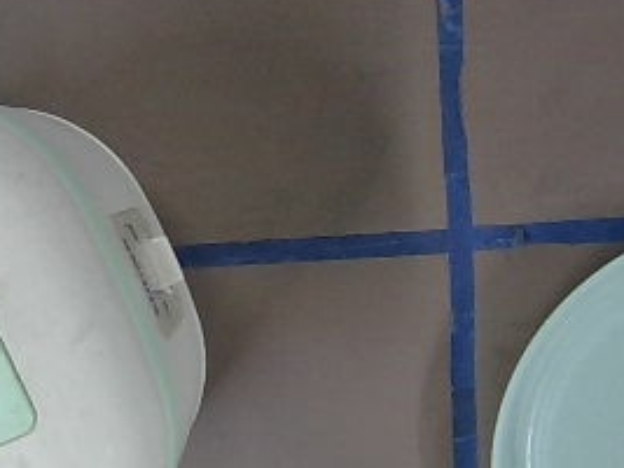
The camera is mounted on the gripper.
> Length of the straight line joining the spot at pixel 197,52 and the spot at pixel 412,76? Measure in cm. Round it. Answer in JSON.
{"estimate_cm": 9}
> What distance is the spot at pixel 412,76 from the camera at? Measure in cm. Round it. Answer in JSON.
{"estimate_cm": 45}
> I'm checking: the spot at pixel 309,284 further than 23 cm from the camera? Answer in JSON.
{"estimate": true}
